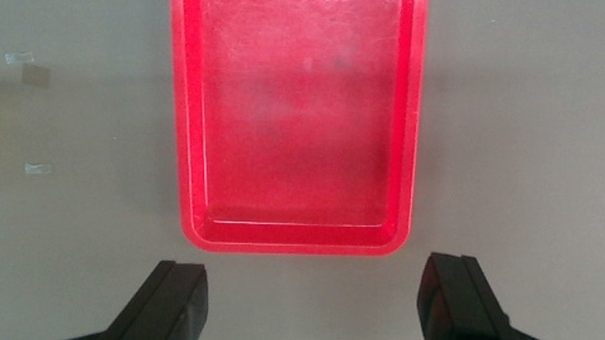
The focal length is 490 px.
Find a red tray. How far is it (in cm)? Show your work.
Position in the image: (299, 53)
Edge pixels: (176, 101), (417, 111)
Apparent span = sqrt((417 - 176)^2 + (111 - 101)^2) = 241 px
Physical span ≈ 26.3 cm
Distance from the camera = focal length * physical span / apparent span = 490 * 26.3 / 241 = 53.5 cm
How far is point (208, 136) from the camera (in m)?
0.56
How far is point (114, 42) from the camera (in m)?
0.54
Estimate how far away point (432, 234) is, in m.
0.60
